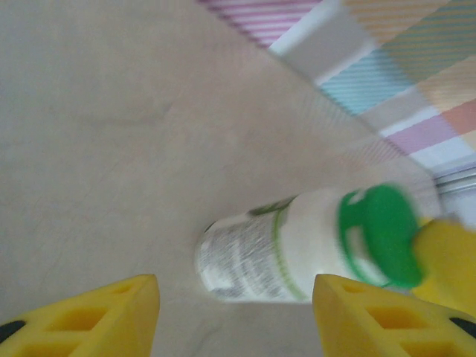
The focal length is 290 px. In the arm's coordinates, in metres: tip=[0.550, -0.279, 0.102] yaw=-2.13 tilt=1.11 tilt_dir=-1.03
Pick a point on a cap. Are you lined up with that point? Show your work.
Cap: pixel (384, 234)
Going straight down, the gripper lands at: (133, 303)
Gap right in the image ≈ 0.037 m
Gap up in the image ≈ 0.018 m
Image right, in the arm's axes = (cos(yaw), sin(yaw)) = (cos(-2.13), sin(-2.13)) = (-0.531, -0.848)
Image up, in the arm's axes = (-sin(yaw), cos(yaw)) = (0.848, -0.531)
Move = gap right × image right + gap up × image up = 0.037 × (-0.531, -0.848) + 0.018 × (0.848, -0.531) = (-0.004, -0.041) m
New position = tip + move = (0.550, -0.279) + (-0.004, -0.041) = (0.546, -0.320) m
Length of the move = √((-0.004)² + (-0.041)²) = 0.041 m
Lined up (within 0.02 m)? 0.041 ≥ 0.02, so no
